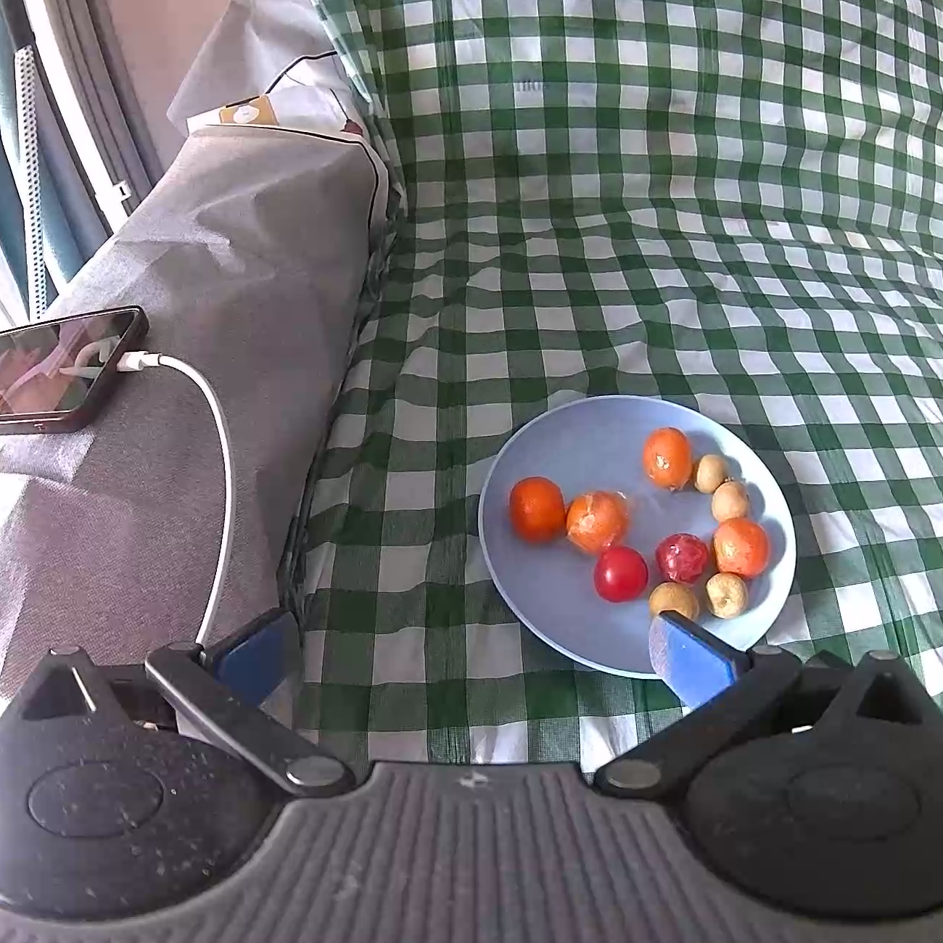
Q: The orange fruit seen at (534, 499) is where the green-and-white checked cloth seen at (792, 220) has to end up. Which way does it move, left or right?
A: left
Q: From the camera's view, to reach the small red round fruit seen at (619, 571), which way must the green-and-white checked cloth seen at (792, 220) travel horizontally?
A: left
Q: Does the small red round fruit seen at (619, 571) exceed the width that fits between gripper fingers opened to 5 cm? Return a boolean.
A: false
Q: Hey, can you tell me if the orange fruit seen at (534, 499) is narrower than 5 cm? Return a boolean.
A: true
